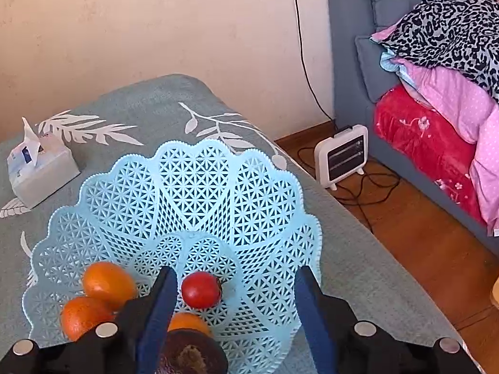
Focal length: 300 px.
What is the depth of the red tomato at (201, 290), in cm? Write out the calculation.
Physical size ≈ 2.5 cm
Edge pixels: (201, 271), (201, 308)
Size in pixels = 308 − 271 = 37 px
Depth = focal length × physical size ÷ size in pixels = 300 × 2.5 ÷ 37 = 20.3 cm
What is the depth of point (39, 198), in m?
0.328
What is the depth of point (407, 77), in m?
1.020
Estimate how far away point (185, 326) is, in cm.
16.0
